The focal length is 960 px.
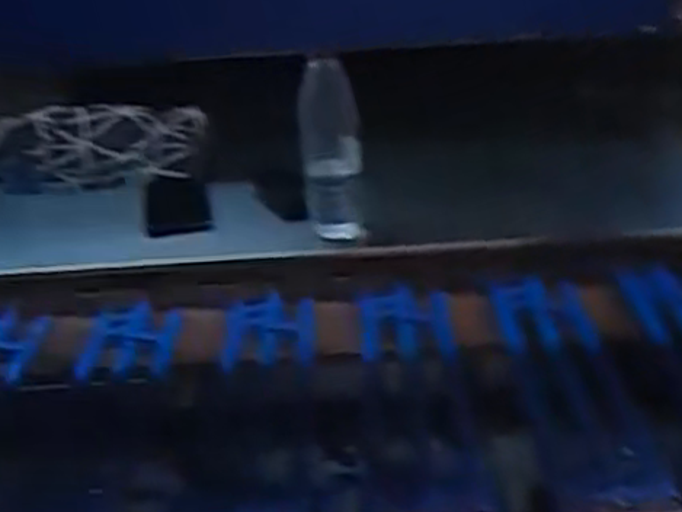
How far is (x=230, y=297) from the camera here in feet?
3.513

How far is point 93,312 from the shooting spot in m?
1.048

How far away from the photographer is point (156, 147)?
66.36 inches

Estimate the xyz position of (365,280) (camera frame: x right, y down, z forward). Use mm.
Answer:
(27, 27, 1050)

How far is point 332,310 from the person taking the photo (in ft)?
3.512

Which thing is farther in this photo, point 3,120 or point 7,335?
point 3,120

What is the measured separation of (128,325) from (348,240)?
0.848 ft

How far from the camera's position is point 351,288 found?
105.4 cm

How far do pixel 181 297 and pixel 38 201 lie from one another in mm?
319

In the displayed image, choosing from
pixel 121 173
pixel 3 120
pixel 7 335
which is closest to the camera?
pixel 7 335

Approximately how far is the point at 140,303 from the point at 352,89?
33.1cm

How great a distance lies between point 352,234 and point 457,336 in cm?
16.6

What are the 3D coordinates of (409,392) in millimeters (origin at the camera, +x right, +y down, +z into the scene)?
(78, 156, 1090)

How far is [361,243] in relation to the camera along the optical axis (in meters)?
1.071

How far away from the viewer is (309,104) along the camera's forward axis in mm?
1025

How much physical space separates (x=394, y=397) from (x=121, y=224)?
0.394 meters

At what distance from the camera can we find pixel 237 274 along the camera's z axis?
105.9 cm

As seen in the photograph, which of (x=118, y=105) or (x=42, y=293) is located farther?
(x=118, y=105)

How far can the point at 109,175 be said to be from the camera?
165.8 cm

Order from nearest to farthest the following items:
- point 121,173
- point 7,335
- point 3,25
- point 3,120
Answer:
point 3,25 < point 7,335 < point 121,173 < point 3,120

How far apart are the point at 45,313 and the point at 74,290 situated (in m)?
0.039

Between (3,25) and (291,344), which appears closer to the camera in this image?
(3,25)

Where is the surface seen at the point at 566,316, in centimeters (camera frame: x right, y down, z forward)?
(23.7, 6.4, 99.9)
